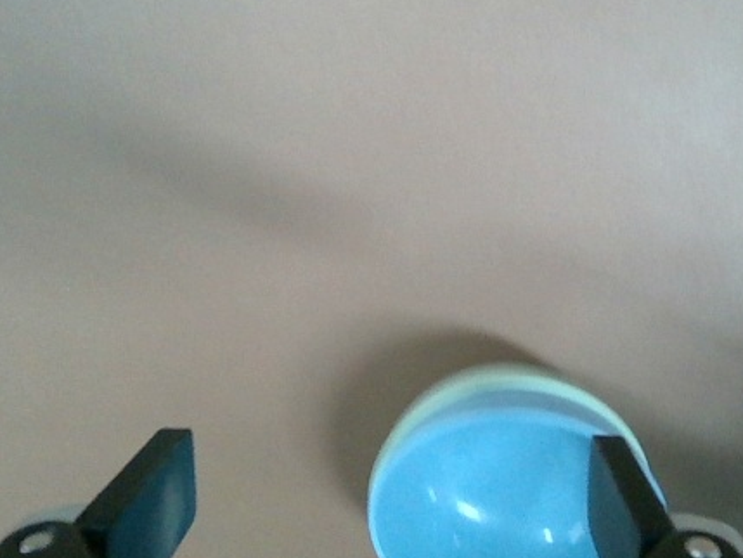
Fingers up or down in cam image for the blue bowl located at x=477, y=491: down
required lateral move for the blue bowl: right
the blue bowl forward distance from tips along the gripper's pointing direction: 17 cm
